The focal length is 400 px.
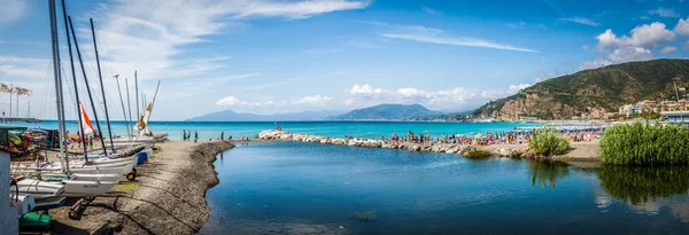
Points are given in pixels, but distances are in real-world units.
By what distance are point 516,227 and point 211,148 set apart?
155 ft

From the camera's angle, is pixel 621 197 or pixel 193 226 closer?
pixel 193 226

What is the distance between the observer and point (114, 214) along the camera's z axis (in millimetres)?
17984

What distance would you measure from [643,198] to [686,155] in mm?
18819

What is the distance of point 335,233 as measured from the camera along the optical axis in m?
19.5

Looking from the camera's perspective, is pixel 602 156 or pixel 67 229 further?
pixel 602 156

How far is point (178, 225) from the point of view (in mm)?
19328

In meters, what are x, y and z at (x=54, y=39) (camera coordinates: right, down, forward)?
(-15.62, -4.21, 21.70)

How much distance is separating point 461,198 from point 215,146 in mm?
44939

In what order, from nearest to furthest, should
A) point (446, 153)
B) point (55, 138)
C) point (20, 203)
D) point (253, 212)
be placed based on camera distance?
point (20, 203) < point (253, 212) < point (55, 138) < point (446, 153)

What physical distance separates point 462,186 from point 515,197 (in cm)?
474

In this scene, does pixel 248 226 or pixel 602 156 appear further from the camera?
pixel 602 156

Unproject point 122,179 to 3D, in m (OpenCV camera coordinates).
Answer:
(-14.18, 3.96, 25.70)

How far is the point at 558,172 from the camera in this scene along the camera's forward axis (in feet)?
124

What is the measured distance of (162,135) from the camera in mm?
63562

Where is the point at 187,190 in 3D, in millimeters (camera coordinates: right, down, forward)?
(-10062, 4718, 25859)

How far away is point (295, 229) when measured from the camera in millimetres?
20078

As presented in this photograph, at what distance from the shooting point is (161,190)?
76.4 ft

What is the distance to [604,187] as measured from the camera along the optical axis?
99.3ft

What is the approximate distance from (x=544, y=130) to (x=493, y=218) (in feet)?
99.3

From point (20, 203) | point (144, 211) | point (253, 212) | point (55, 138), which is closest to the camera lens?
point (20, 203)

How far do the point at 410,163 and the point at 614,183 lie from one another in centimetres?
2039

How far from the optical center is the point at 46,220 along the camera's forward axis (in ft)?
47.8
